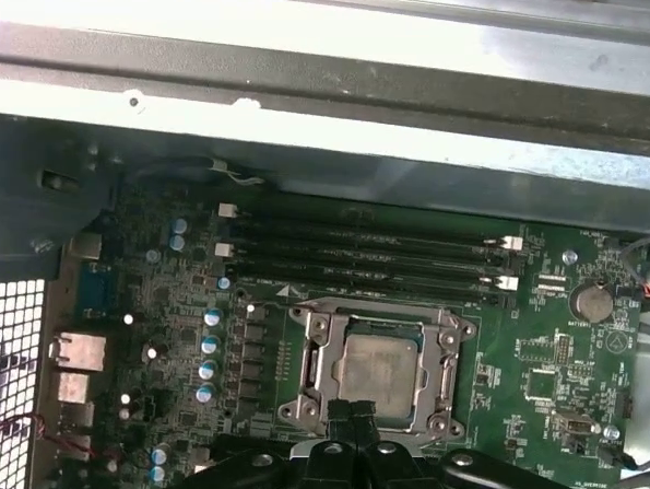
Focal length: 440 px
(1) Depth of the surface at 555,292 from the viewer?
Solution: 23.9 centimetres
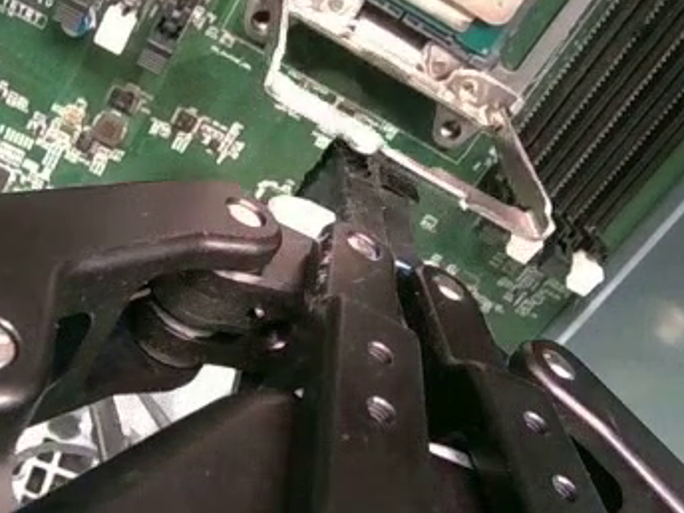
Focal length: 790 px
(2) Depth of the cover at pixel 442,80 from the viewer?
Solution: 19.4 centimetres
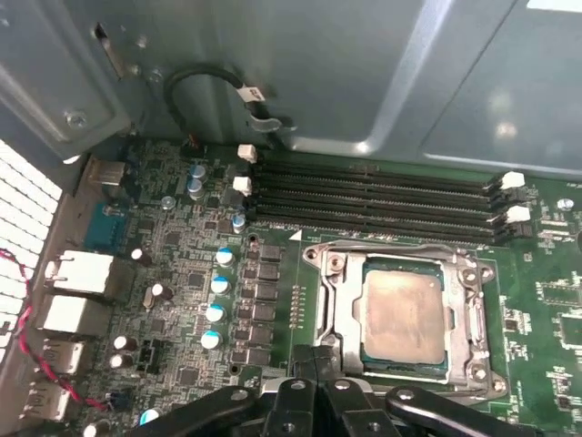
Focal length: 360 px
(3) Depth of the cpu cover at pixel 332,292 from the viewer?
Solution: 18.1 centimetres
